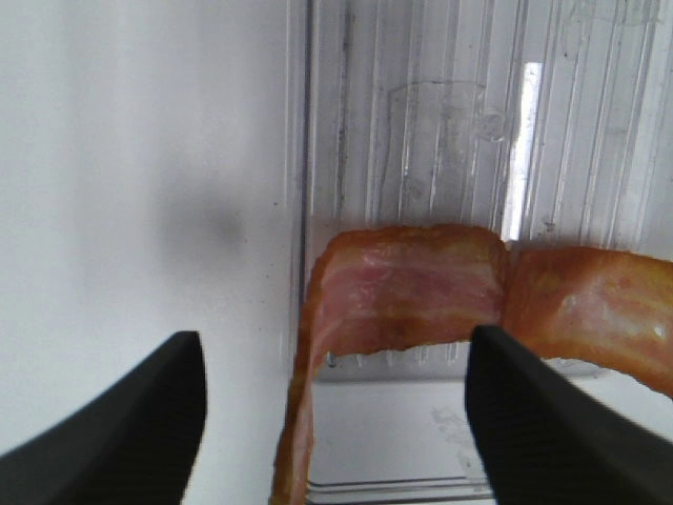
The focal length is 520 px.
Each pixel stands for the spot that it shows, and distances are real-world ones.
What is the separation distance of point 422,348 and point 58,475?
139 millimetres

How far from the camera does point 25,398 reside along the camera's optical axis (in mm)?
172

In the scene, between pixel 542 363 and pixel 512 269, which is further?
pixel 512 269

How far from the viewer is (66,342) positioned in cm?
17.0

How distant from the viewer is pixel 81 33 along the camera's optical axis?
15.0 cm

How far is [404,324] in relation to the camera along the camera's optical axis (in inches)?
7.09

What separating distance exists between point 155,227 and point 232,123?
41 millimetres

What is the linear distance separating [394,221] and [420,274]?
0.78 inches

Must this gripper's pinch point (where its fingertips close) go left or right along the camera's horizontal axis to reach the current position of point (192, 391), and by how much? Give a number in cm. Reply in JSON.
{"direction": "left", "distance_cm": 3.0}

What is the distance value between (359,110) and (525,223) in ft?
0.232

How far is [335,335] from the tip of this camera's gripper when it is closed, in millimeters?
53

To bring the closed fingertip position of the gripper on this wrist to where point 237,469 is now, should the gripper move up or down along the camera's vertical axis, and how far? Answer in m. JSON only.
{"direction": "down", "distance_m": 0.055}

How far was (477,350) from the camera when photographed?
4.41 inches

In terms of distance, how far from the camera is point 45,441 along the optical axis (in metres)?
0.075

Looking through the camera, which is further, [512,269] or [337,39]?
[512,269]

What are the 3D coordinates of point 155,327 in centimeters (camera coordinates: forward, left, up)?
(17.3, 5.9, -3.3)

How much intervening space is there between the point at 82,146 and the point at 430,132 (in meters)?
0.108

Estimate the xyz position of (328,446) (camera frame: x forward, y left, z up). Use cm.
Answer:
(15.7, 0.2, -6.5)

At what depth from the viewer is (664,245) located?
191mm

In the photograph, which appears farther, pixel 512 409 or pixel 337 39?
pixel 337 39

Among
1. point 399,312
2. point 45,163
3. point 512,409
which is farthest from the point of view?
point 399,312

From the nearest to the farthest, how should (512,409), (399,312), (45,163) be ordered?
(512,409), (45,163), (399,312)

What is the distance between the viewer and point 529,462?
0.090 m

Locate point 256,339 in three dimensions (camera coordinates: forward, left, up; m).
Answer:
(0.179, 0.027, -0.038)

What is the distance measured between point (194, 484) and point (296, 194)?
0.112m

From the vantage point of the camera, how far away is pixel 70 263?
0.540ft

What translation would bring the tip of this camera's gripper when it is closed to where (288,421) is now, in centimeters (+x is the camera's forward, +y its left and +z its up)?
(-1.5, 0.9, -0.7)
